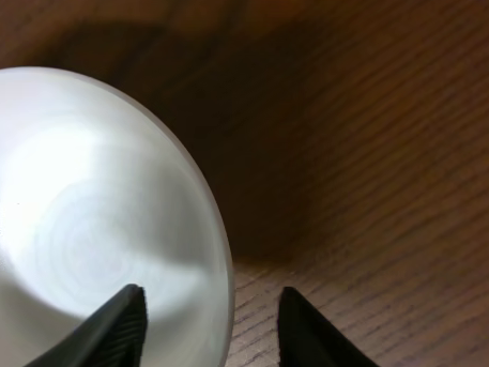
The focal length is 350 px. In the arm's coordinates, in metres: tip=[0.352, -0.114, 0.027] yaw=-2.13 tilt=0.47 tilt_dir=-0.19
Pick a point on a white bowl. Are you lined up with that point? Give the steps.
White bowl: pixel (51, 232)
Spot straight below the gripper: (226, 279)
Offset right in the picture ~ -0.074 m
Offset up in the picture ~ 0.016 m
Picture right, in the arm's axes = (cos(yaw), sin(yaw)) = (cos(-2.13), sin(-2.13)) = (-0.531, -0.848)
Picture up, in the arm's axes = (-sin(yaw), cos(yaw)) = (0.848, -0.531)
Move = offset right * picture right + offset up * picture up = -0.074 * (-0.531, -0.848) + 0.016 * (0.848, -0.531) = (0.053, 0.054) m
Target = tip + move = (0.352, -0.114) + (0.053, 0.054) = (0.405, -0.060) m
Length of the move = sqrt(0.053**2 + 0.054**2) = 0.076 m
Lined up (within 0.02 m)? 0.076 >= 0.02, so no
